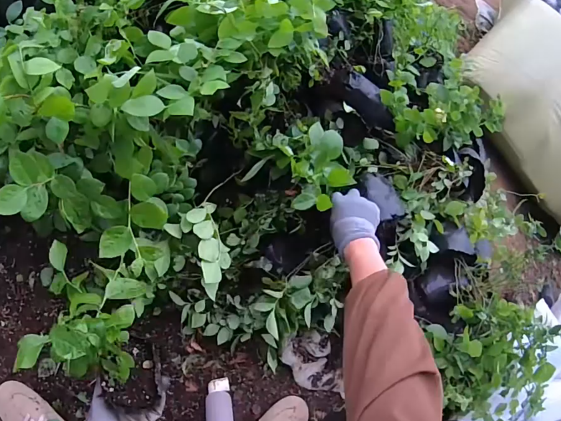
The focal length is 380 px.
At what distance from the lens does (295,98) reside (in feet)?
2.291

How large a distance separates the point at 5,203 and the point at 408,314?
0.464 m

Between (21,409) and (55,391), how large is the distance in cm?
7.7

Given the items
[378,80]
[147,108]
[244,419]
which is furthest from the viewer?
[378,80]

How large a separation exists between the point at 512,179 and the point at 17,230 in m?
1.509

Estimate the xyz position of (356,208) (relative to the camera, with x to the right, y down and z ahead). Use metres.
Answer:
(0.125, -0.005, 0.622)

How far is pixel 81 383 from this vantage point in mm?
560

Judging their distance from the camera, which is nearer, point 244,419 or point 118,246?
point 118,246

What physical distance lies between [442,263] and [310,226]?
0.290m

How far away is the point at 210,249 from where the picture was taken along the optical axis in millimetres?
498

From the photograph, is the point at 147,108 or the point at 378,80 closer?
the point at 147,108

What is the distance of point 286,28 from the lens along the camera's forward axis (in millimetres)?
452

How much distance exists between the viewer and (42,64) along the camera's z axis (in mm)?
294

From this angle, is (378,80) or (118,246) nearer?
(118,246)

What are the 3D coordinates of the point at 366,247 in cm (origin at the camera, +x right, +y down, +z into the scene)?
(12.7, 5.0, 55.2)

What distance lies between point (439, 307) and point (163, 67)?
661mm

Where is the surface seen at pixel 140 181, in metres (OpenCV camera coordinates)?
(-0.166, -0.038, 0.437)

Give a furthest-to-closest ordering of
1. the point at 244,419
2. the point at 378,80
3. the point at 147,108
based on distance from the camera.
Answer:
1. the point at 378,80
2. the point at 244,419
3. the point at 147,108

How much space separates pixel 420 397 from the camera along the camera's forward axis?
320 millimetres

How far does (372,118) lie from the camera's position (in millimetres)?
764

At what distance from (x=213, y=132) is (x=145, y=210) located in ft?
0.970

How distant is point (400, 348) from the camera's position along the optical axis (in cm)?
36.4

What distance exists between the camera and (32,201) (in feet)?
1.200
